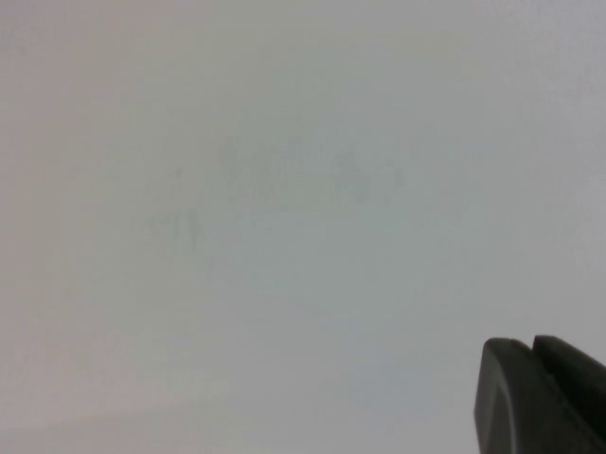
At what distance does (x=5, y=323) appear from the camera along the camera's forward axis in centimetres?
42.9

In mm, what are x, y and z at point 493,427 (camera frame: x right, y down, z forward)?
(34, 35, 105)

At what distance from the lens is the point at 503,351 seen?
0.346 feet

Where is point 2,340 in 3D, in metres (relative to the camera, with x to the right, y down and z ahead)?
(-0.225, 0.080, 0.430)

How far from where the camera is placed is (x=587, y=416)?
89mm

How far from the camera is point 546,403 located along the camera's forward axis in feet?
0.286

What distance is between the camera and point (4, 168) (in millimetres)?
411

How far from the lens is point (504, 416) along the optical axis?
98mm

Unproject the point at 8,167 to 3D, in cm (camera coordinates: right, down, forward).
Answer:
(-21.0, -4.6, 41.1)

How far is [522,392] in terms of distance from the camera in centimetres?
9.1

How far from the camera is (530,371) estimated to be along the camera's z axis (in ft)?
0.316

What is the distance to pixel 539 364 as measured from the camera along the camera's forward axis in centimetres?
9.9
